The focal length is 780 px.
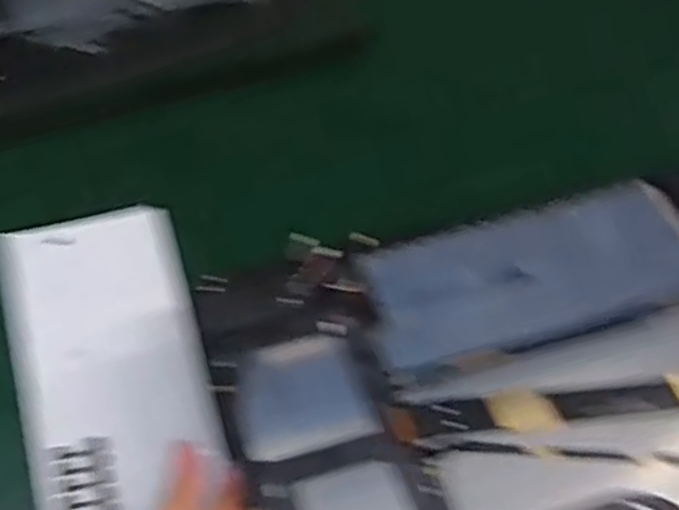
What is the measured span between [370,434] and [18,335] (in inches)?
6.49

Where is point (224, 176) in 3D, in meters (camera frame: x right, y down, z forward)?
(-0.057, -0.037, 0.379)

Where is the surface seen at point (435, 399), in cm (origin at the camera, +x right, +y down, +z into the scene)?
(3.2, 5.1, 26.9)

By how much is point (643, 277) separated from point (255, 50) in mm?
223

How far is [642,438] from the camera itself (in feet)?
0.885

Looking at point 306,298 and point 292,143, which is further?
point 292,143

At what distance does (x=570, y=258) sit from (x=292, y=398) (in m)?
0.124

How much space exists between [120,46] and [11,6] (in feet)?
0.217

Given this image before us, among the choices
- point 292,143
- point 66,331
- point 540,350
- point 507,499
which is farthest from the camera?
point 292,143

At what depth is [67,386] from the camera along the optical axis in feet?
1.030

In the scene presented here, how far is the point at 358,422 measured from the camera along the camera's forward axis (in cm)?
26.0

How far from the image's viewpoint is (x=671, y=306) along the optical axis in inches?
11.86

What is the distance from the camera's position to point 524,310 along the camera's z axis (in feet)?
0.964

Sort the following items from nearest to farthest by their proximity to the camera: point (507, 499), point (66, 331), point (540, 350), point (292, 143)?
point (507, 499) → point (540, 350) → point (66, 331) → point (292, 143)

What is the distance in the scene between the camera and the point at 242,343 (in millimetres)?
278

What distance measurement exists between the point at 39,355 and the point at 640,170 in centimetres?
26.7

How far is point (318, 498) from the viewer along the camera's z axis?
9.60 inches

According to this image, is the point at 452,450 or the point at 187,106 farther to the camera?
the point at 187,106

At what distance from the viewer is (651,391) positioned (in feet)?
0.916

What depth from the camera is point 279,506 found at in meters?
0.242

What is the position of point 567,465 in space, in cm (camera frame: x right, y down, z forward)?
(7.4, 7.0, 26.0)

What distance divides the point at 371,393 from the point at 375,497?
0.037 metres
